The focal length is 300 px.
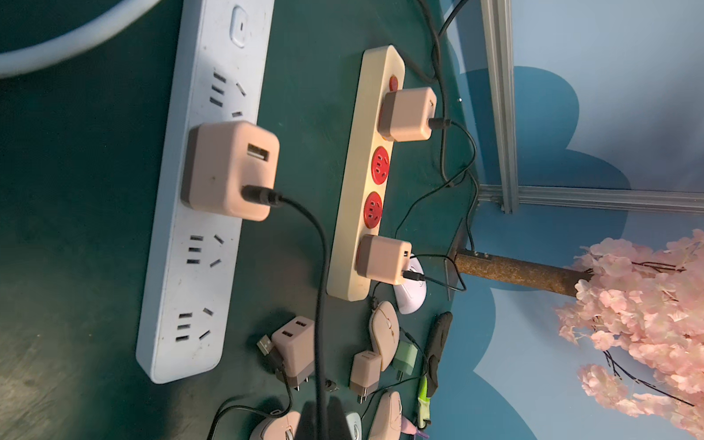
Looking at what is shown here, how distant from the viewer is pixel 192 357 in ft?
0.534

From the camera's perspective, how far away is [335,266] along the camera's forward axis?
307 millimetres

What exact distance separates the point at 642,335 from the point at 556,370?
23.4cm

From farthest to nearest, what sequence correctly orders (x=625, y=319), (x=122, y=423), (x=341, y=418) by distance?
(x=625, y=319) > (x=122, y=423) > (x=341, y=418)

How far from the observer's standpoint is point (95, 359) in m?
0.142

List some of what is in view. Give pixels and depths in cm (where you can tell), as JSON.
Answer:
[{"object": "pink USB charger", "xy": [230, 170], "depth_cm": 12.7}, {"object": "black cable", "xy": [323, 271]}, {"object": "white power strip", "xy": [200, 269], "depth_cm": 16.2}]

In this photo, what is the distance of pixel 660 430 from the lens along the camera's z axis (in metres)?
0.628

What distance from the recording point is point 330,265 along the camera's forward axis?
1.017ft

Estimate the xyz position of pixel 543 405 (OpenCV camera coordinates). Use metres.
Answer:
(0.432, 0.397, 0.706)

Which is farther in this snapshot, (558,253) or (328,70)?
(558,253)

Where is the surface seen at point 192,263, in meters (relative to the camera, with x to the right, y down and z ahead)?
(-0.090, 0.023, 0.157)

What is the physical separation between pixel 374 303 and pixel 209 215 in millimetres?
287

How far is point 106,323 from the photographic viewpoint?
145 mm

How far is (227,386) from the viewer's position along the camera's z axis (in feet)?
0.713

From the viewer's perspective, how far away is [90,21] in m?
0.129

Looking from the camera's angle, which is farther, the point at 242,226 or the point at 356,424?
the point at 356,424

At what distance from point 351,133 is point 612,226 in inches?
30.64

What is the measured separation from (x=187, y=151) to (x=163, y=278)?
64 millimetres
